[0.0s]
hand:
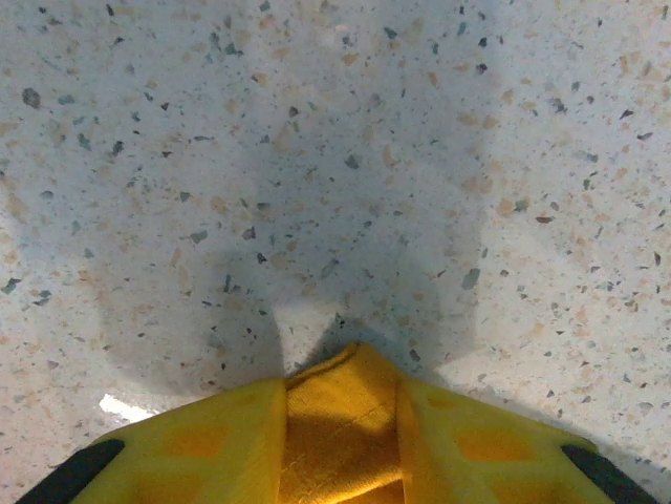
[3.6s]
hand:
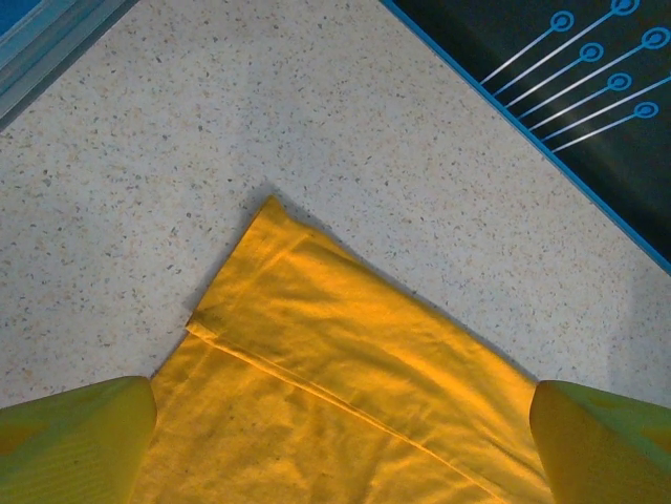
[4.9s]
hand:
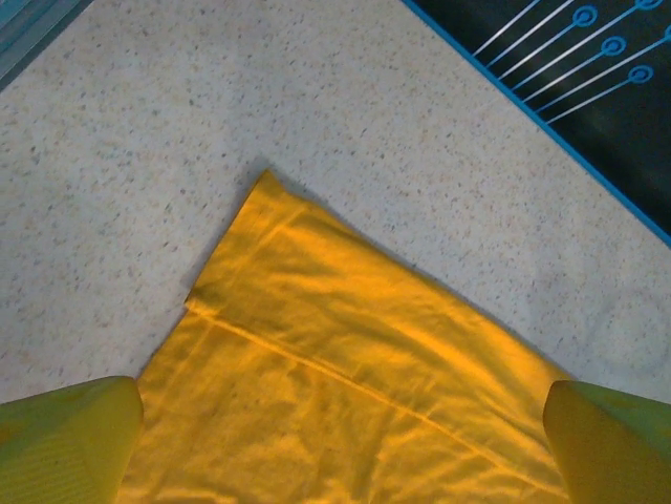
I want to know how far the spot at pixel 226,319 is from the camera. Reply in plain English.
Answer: The distance between the lens and the spot at pixel 226,319 is 0.280 m.
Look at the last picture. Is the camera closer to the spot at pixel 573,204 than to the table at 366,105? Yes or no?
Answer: No.
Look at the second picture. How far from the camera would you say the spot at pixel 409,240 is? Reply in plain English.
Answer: As far as I can tell, the spot at pixel 409,240 is 0.354 m from the camera.
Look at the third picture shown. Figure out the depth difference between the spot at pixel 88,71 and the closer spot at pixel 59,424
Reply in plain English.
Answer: Seen from the camera, the spot at pixel 88,71 lies further off than the spot at pixel 59,424 by about 0.206 m.
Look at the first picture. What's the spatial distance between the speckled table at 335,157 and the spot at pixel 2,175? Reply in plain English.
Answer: Taking depth into account, the speckled table at 335,157 and the spot at pixel 2,175 are 0.068 m apart.
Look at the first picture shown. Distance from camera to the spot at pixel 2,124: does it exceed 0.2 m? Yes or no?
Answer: No.
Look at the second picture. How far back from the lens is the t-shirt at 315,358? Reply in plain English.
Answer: The t-shirt at 315,358 has a depth from the camera of 0.307 m.
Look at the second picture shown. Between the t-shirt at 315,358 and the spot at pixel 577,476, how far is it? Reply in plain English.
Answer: The direct distance between the spot at pixel 577,476 and the t-shirt at 315,358 works out to 0.241 m.
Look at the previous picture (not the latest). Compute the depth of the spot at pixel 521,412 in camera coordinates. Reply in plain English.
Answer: The estimated depth of the spot at pixel 521,412 from the camera is 0.371 m.
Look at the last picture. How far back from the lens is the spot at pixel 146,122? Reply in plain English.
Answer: Looking through the camera, the spot at pixel 146,122 is about 0.284 m away.
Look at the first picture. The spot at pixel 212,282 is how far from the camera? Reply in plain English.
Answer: The camera sees the spot at pixel 212,282 at a depth of 0.090 m.
